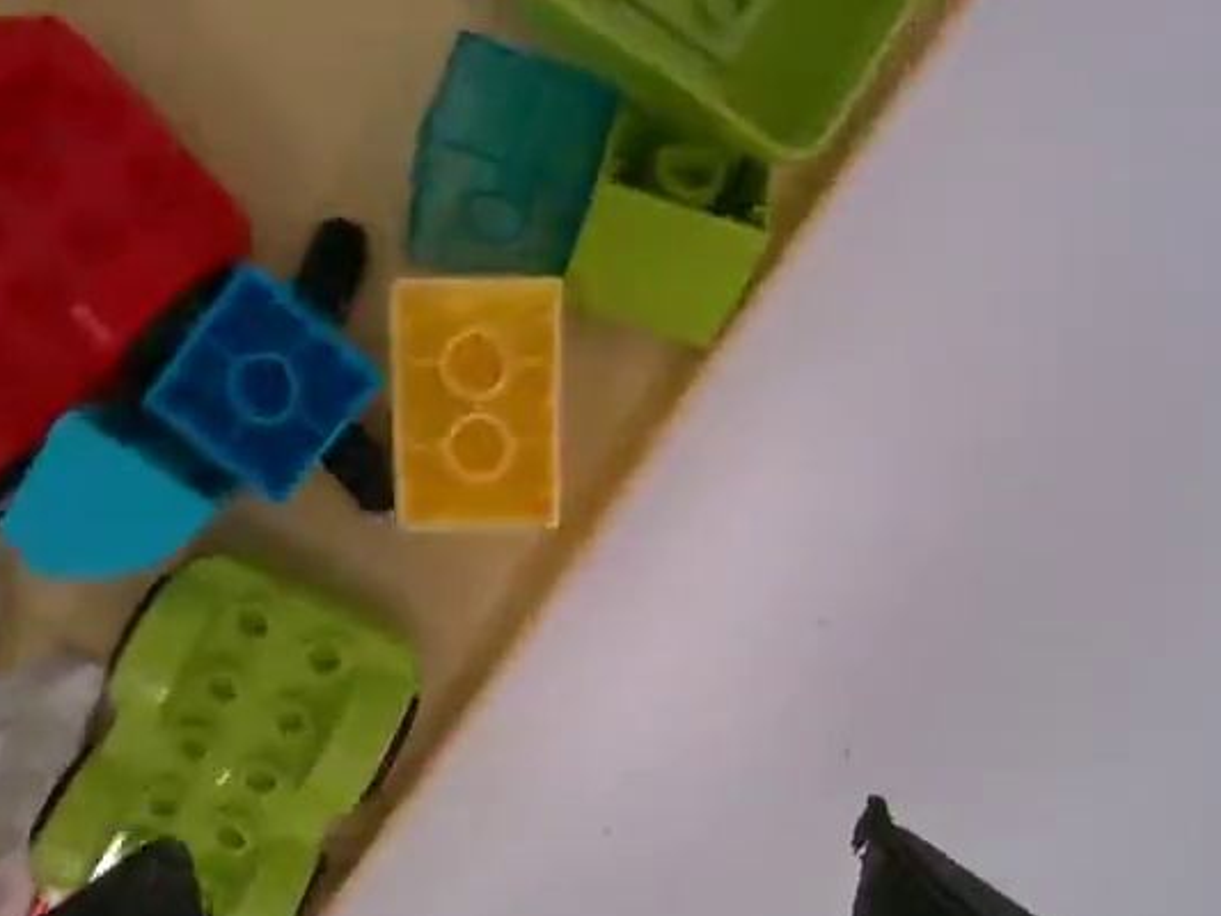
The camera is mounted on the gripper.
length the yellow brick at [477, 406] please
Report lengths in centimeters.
I'd put the yellow brick at [477, 406] at 4.8 cm.
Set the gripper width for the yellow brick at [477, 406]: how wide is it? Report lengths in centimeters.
It's about 3.3 cm across.
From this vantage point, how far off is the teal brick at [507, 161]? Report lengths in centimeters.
16.9 cm.
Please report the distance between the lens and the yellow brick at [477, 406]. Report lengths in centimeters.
17.5 cm, roughly.
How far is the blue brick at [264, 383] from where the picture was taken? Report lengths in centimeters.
About 17.0 cm from the camera.
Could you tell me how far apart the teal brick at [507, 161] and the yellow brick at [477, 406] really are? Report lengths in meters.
Somewhere around 0.046 m.
